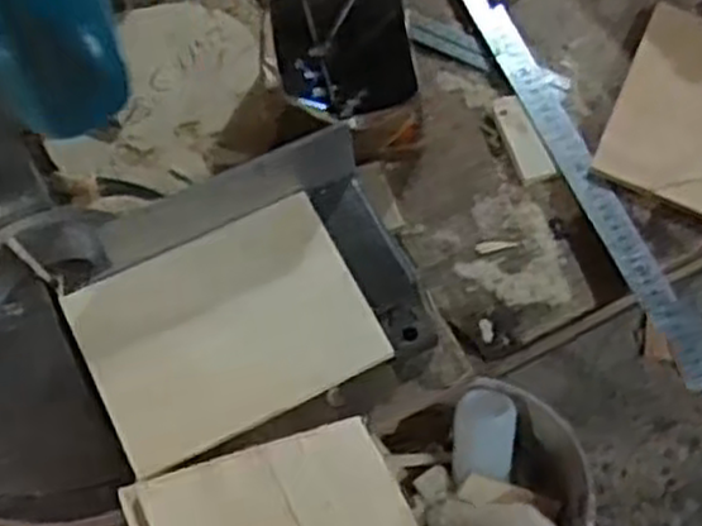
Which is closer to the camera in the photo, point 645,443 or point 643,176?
point 643,176

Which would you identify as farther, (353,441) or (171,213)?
(171,213)

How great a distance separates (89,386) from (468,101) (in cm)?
36.5

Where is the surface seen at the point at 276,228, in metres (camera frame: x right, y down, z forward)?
(-0.050, -0.023, 0.636)

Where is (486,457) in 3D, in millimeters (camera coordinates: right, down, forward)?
(162, 232, 1100)

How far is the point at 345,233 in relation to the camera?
0.640 metres

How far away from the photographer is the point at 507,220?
0.711m

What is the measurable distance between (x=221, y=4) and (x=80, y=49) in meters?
0.601

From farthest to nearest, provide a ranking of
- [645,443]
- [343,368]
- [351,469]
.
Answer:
[645,443]
[343,368]
[351,469]

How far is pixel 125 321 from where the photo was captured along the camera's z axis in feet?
1.986

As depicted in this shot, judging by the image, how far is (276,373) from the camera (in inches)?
23.69

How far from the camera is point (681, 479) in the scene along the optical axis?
1326 mm

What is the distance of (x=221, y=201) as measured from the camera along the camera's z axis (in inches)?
23.87

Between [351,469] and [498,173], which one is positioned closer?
[351,469]

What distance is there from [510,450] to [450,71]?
0.521 metres

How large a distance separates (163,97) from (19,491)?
31.6 centimetres

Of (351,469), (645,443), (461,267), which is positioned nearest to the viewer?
(351,469)

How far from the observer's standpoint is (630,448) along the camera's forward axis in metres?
1.345

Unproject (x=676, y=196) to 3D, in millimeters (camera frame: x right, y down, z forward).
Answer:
(248, -51, 696)

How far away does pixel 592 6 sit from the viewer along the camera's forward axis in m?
0.782

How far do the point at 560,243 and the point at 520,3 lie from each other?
22.7 centimetres

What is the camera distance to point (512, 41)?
2.477 feet

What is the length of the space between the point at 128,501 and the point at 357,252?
8.87 inches
